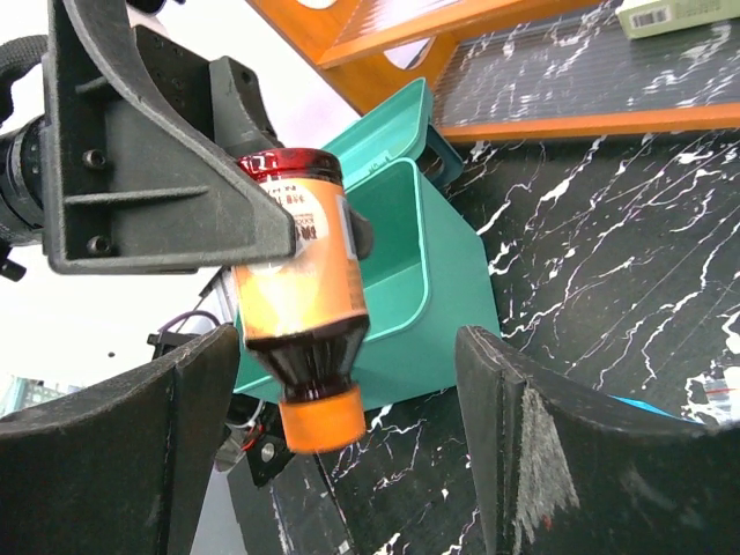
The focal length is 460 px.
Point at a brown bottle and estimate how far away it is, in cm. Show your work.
Pixel: (302, 303)
Opposite edges: (274, 149), (329, 450)
Apparent size = √((329 − 274)² + (450 − 149)²) = 306 px
Actual size ≈ 9.9 cm
Distance from the camera = focal length × actual size ÷ apparent size = 460 × 9.9 ÷ 306 = 14.9 cm
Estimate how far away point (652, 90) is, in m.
0.386
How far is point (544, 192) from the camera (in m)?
0.418
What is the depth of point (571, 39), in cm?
47.7
